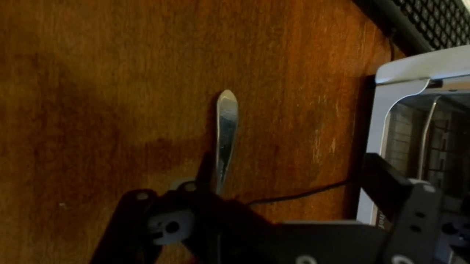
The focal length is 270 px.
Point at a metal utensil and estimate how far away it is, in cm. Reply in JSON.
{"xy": [227, 105], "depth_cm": 20.8}
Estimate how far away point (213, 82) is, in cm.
20.7
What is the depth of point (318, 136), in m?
0.274
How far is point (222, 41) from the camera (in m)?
0.209
